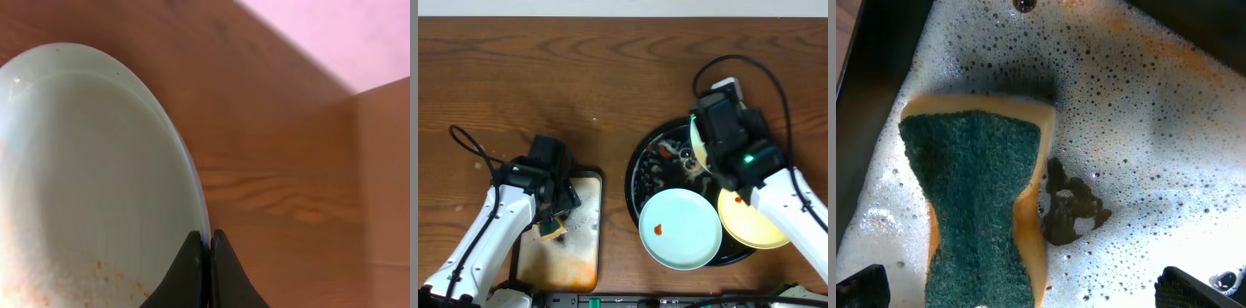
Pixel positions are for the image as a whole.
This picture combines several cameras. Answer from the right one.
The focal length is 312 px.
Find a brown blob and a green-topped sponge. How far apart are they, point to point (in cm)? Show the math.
Brown blob: at (1070, 212), depth ≈ 14.5 cm
Green-topped sponge: at (977, 216), depth ≈ 11.4 cm
Gap across the image ≈ 3.9 cm
Depth gap = 14.5 − 11.4 = 3.1 cm
Total distance = √(gap across the image² + depth gap²) = √(3.9² + 3.1²) = 5.0 cm
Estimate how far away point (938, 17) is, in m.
0.118
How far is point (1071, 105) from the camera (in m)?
0.128
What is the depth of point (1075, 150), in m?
0.135
